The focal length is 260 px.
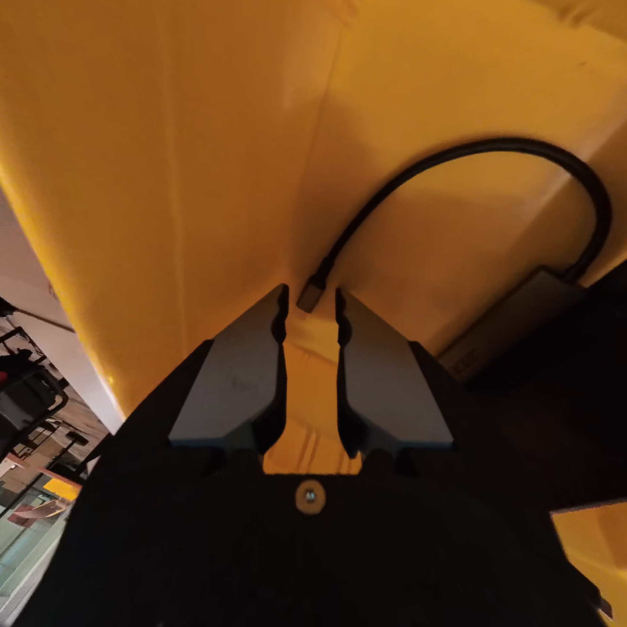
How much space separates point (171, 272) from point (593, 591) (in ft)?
0.850

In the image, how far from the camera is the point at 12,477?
4.008 m

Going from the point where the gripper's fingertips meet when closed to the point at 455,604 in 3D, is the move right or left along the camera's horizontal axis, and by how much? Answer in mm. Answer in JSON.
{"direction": "right", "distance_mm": 21}

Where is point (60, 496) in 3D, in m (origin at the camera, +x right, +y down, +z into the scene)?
(-2.890, 2.098, 3.009)

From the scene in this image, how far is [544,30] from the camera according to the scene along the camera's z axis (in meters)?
0.077

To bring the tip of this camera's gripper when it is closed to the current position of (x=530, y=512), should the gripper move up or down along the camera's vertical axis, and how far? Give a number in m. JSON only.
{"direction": "down", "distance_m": 0.054}

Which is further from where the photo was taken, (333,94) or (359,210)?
(359,210)

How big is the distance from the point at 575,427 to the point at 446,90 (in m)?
0.127

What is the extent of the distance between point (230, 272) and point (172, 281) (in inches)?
1.20

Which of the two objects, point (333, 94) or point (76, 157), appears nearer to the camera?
point (76, 157)

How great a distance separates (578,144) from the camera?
3.54 inches

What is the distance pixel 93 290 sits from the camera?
0.060 meters

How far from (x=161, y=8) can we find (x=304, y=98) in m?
0.057

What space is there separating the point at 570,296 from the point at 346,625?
140mm

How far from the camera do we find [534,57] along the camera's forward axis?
80 millimetres

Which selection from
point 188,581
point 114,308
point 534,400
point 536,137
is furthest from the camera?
point 534,400

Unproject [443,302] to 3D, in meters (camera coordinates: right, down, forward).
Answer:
(0.069, -0.006, 0.139)

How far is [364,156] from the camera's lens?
111mm

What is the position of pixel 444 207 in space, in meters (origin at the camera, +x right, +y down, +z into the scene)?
(0.056, -0.045, 0.113)

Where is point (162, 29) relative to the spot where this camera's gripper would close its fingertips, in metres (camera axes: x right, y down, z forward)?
(-0.026, -0.035, -0.106)

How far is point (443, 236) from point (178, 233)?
0.356 feet

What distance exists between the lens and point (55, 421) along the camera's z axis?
4245mm

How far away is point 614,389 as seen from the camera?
89 millimetres

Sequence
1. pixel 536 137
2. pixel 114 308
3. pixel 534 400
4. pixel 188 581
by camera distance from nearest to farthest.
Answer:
pixel 188 581, pixel 114 308, pixel 536 137, pixel 534 400

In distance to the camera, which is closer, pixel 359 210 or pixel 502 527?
pixel 502 527

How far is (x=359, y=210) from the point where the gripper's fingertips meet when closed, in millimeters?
49

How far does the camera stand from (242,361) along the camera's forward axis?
8.5cm
